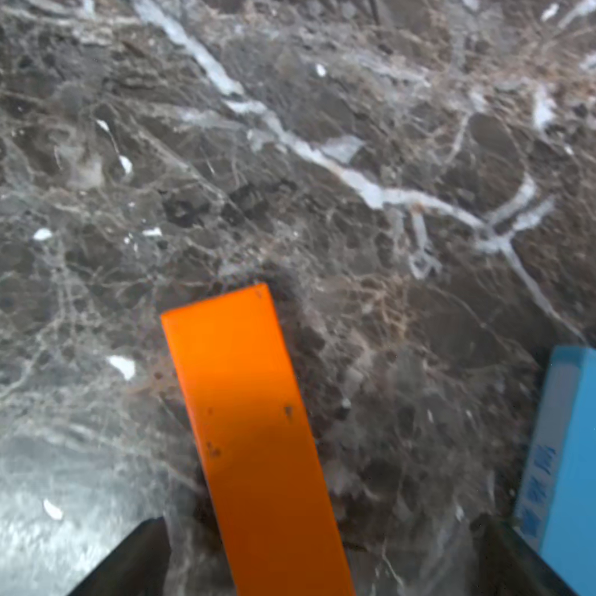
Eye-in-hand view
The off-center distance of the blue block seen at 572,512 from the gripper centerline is 7.4 cm right.
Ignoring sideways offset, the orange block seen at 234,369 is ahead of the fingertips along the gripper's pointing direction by 2.2 cm.
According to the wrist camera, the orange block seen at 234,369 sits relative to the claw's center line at 3.2 cm up.
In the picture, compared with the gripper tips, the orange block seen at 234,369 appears higher.
